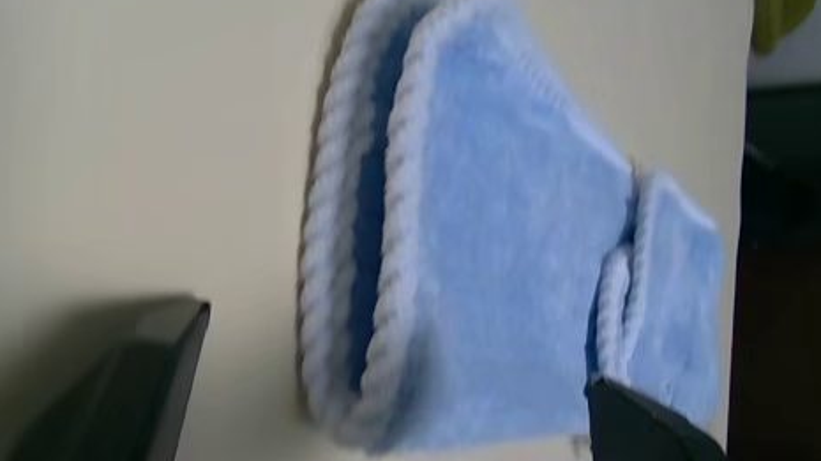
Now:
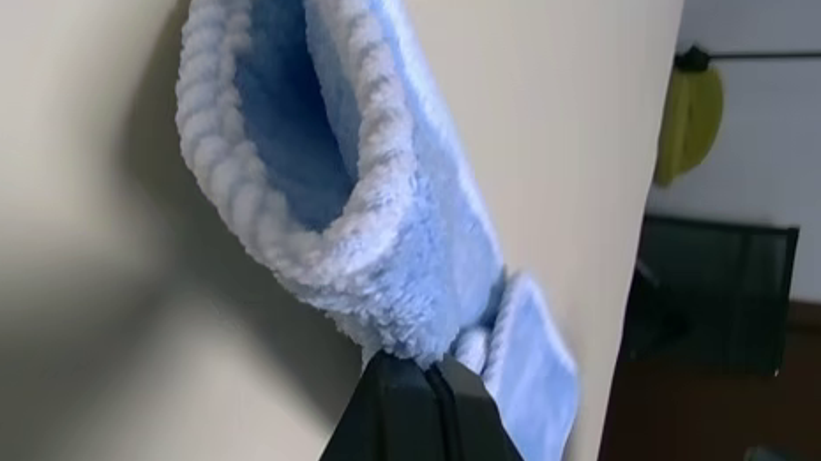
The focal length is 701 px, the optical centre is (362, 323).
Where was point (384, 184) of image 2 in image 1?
moved
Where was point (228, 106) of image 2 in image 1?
moved
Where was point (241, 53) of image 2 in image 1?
moved
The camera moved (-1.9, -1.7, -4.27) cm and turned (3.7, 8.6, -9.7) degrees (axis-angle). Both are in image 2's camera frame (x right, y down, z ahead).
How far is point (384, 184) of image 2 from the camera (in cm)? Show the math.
Match in image 1: it moved, so can't triangulate
Estimated depth ≈ 9.9 cm
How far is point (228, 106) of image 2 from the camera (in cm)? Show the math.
Match in image 1: it moved, so can't triangulate
Estimated depth ≈ 11.0 cm
